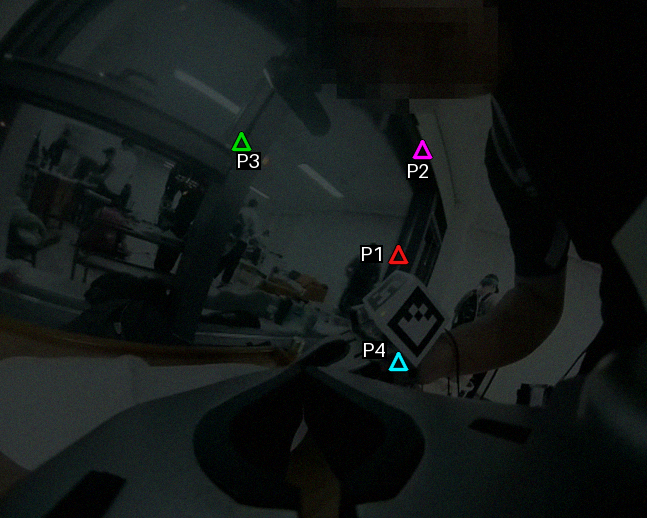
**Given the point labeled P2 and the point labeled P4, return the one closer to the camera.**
The point labeled P4.

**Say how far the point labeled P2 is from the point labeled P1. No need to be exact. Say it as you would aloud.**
Nine hundred sixty-six millimetres.

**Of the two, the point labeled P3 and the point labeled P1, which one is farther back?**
The point labeled P1.

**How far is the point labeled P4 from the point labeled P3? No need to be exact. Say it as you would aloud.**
Six hundred thirty-three millimetres.

